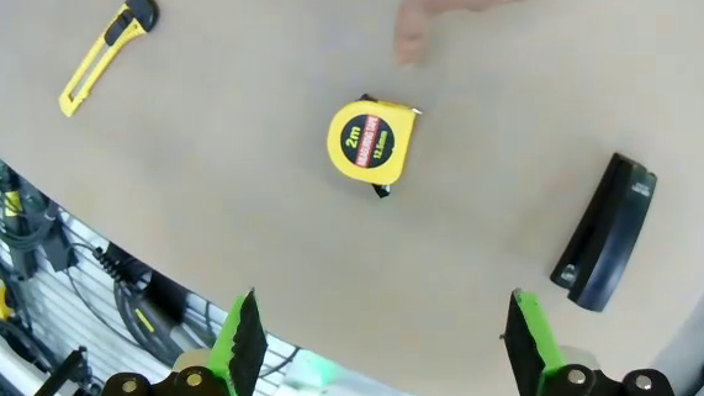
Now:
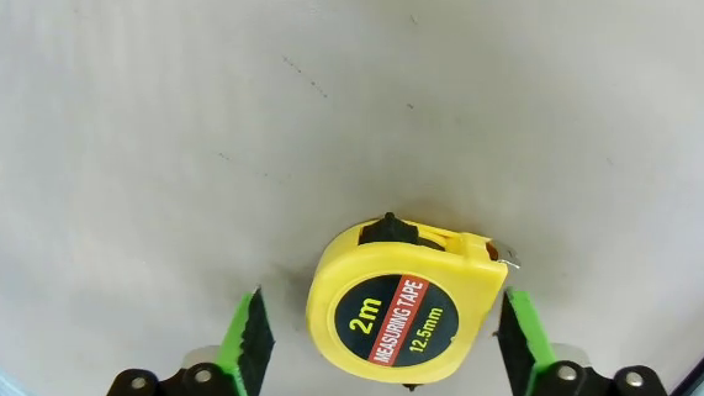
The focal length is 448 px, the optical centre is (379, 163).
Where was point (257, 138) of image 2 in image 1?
[310, 66]
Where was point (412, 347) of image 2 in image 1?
[375, 155]
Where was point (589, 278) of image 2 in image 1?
[472, 137]
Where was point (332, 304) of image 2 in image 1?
[338, 133]
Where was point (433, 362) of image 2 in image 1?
[386, 163]
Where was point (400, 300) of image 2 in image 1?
[367, 127]
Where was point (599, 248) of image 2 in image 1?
[473, 119]
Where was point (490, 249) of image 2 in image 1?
[409, 109]
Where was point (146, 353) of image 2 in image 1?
[238, 197]
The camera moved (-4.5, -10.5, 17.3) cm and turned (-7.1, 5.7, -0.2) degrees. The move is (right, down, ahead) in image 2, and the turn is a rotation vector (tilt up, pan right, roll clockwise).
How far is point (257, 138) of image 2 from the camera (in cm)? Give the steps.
Same point in image 1: (310, 66)
Lens distortion: small
Without the rotation = (310, 66) rotated by (7.1, -5.7, 0.2) degrees = (261, 3)
Disparity in y = 3 - 138 = -135 px
Pixels from centre = 3 - 163 = -160 px
Depth = (focal length * move down - pixels from centre * move ahead) / disparity = (448 * (-10.5) - (-160) * 17.3) / (-135) = (-4704 - (-2768)) / (-135) = -1936 / (-135) = 14.3 cm
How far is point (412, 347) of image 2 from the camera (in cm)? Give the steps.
Same point in image 1: (375, 155)
Lens distortion: too large to triangulate
Depth by eye: about 13.8 cm
